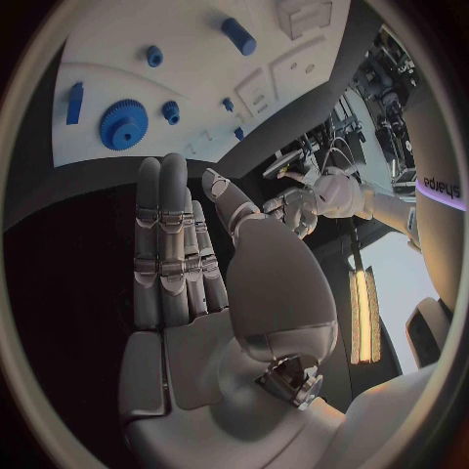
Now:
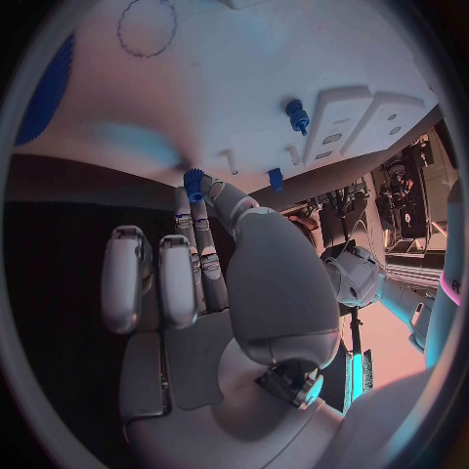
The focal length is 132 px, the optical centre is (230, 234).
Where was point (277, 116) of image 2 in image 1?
[221, 108]
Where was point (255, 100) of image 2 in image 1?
[208, 109]
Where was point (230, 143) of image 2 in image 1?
[204, 127]
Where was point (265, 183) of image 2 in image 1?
[237, 139]
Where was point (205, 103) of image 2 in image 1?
[189, 119]
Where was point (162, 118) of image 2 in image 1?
[175, 130]
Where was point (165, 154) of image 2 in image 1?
[177, 143]
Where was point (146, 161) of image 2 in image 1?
[169, 148]
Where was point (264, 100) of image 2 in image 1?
[211, 107]
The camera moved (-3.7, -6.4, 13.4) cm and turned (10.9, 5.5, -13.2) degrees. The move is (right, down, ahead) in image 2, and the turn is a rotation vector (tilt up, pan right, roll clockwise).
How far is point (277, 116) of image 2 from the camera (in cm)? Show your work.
In image 1: (221, 108)
Lens distortion: too large to triangulate
Depth by eye ≈ 8.5 cm
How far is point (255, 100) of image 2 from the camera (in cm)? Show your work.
In image 1: (208, 109)
Lens distortion: too large to triangulate
Depth by eye ≈ 6.8 cm
